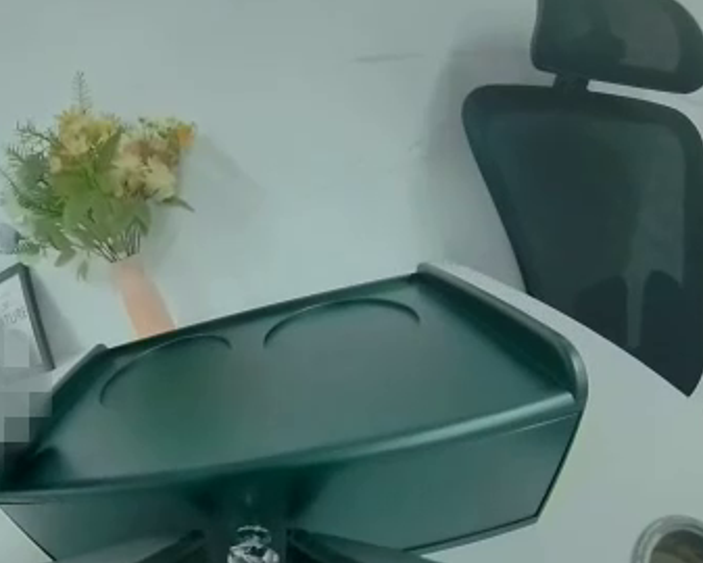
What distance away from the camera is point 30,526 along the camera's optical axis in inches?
2.32

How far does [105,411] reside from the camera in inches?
4.40

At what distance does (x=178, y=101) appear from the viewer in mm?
400

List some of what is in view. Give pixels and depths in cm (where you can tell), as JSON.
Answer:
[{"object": "black office chair", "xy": [597, 159]}, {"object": "lid", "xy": [307, 399], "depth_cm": 12.2}, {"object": "small metal knob", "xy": [251, 555], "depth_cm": 7.7}]

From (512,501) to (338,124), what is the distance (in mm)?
476

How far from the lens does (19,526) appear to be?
0.057 m

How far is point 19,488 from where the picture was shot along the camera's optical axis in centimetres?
6.0

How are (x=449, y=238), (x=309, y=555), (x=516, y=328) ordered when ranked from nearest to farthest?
(x=309, y=555) → (x=516, y=328) → (x=449, y=238)

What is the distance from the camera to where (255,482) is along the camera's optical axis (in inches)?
3.48

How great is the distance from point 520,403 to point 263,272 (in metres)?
0.434

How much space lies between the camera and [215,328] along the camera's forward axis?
0.633 feet

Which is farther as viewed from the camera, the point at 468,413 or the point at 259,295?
the point at 259,295

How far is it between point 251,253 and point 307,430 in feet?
1.327

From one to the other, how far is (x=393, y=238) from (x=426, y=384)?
1.380 feet

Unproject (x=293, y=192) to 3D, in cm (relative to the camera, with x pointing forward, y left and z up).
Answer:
(47.0, 8.0, 13.1)

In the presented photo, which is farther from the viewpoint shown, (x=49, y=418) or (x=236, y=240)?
(x=236, y=240)

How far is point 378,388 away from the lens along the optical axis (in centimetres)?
11.5

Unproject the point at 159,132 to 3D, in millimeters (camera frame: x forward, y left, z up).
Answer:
(323, 203, 187)
